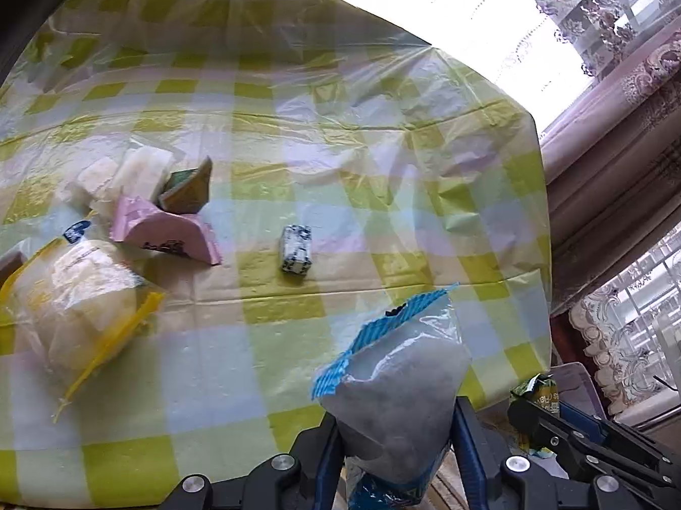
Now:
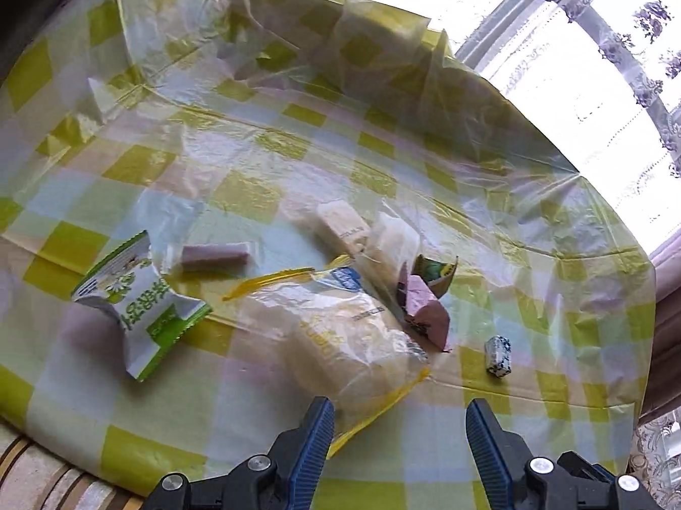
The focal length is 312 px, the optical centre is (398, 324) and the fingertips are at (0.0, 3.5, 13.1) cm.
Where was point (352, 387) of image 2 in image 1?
[55, 343]
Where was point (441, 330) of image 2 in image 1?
[198, 242]
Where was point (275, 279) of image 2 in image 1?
[27, 264]
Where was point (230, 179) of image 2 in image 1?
[22, 190]
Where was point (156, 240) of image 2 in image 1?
out of view
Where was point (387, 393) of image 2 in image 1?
[96, 337]
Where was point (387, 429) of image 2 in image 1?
[143, 374]
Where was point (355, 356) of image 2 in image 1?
[55, 309]
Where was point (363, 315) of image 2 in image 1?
[74, 262]
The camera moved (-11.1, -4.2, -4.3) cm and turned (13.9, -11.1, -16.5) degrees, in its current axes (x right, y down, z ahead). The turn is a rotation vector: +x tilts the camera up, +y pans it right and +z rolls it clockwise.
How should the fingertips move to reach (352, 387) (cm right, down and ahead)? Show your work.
Same point in image 1: (55, 343)
Lens distortion: too large to triangulate
Depth by eye: about 14.3 cm
Right of the camera = (x - centre x) * depth / focal length = (352 - 398) * 14.3 / 312 = -2.1 cm
Down from the camera = (y - centre y) * depth / focal length = (387 - 324) * 14.3 / 312 = 2.9 cm
From the fingertips = (right, down, depth) - fingertips = (-2.1, 2.9, 14.3) - (0.0, 3.5, 13.1) = (-2.1, -0.6, 1.2) cm
Between the fingers? maybe
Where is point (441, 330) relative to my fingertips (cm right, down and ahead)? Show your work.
Same point in image 1: (198, 242)
Lens distortion: too large to triangulate
Depth by eye: about 23.6 cm
Right of the camera = (x - centre x) * depth / focal length = (441 - 398) * 23.6 / 312 = 3.3 cm
Down from the camera = (y - centre y) * depth / focal length = (330 - 324) * 23.6 / 312 = 0.5 cm
From the fingertips = (right, down, depth) - fingertips = (3.3, 0.5, 23.6) - (0.0, 3.5, 13.1) = (3.3, -3.0, 10.5) cm
Between the fingers? no
